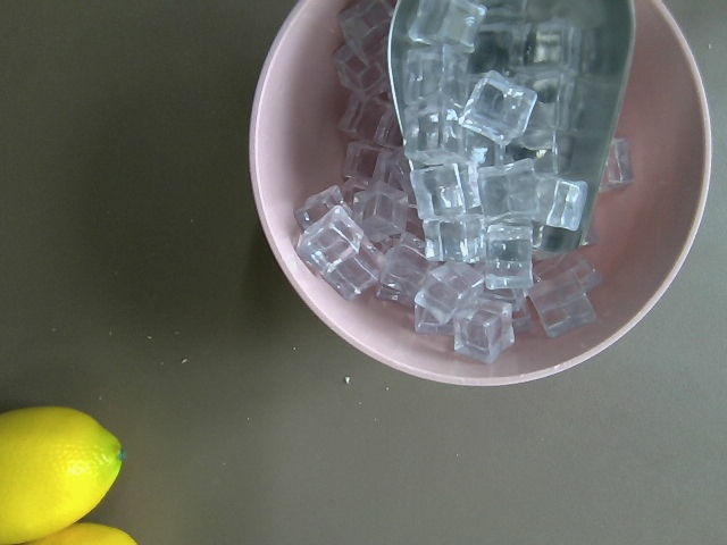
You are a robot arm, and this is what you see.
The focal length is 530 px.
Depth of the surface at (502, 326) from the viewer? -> 24.8 centimeters
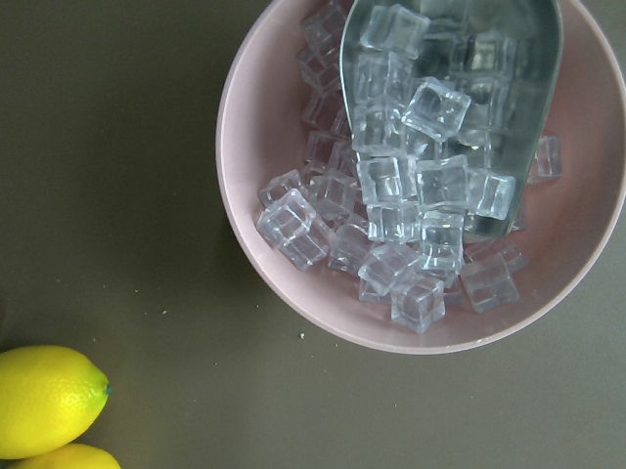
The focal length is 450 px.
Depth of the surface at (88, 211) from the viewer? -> 31.7 centimeters
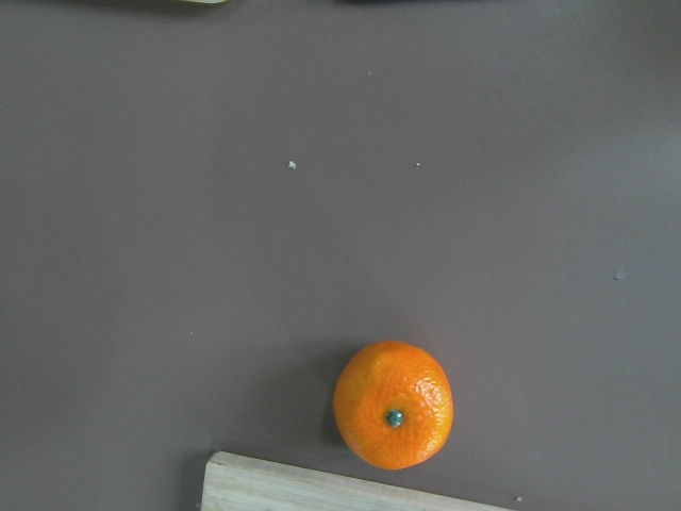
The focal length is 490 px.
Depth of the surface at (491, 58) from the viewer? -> 31.5 centimeters
